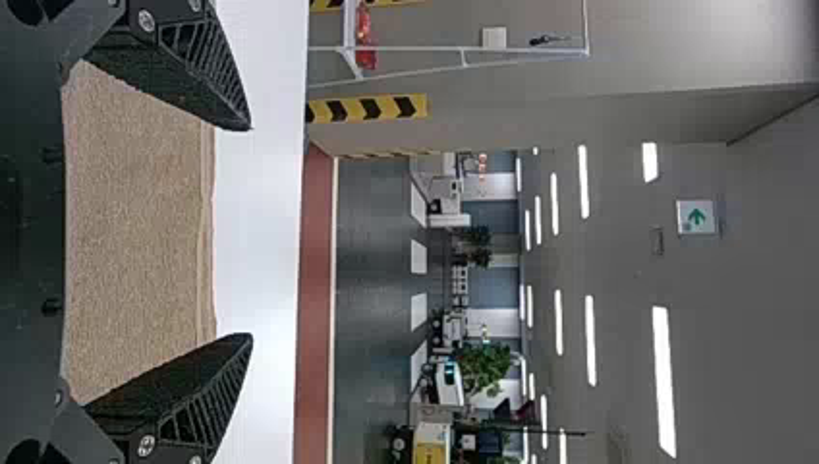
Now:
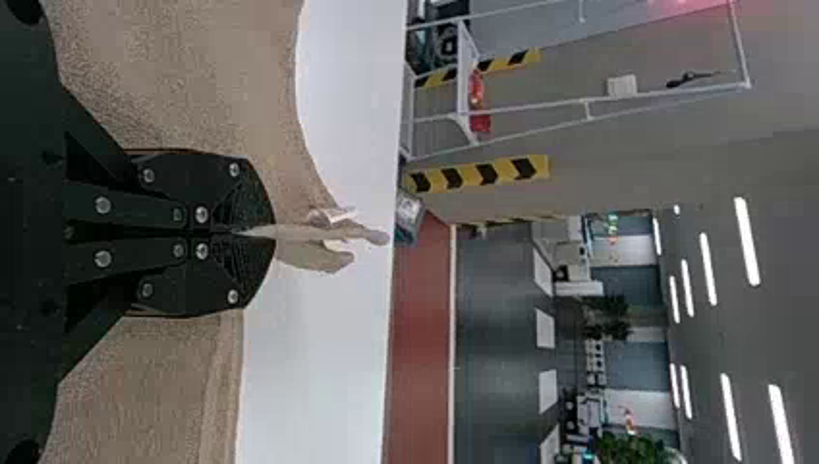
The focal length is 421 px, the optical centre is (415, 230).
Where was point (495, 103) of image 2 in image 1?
[380, 40]
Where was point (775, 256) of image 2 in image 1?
[601, 194]
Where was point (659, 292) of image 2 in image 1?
[516, 224]
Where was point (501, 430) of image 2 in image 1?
[377, 346]
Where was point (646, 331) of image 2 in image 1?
[503, 258]
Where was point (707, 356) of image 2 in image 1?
[548, 277]
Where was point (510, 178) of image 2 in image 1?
[392, 115]
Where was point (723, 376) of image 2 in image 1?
[557, 291]
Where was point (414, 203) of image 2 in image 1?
hidden
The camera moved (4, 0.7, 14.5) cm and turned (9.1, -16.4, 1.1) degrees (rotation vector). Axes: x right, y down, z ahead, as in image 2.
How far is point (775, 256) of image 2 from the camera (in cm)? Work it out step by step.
In image 1: (601, 194)
Lens distortion: small
Without the rotation = (601, 194) rotated by (-9.1, 16.4, -1.1) degrees = (771, 255)
Parallax in x = 771 − 775 = -4 px, too small to triangulate
Depth by eye ≈ 448.2 cm
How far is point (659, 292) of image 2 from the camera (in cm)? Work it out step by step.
In image 1: (516, 224)
Lens distortion: small
Without the rotation = (516, 224) rotated by (-9.1, 16.4, -1.1) degrees = (660, 292)
Parallax in x = 660 − 659 = 1 px, too small to triangulate
Depth by eye ≈ 1153.0 cm
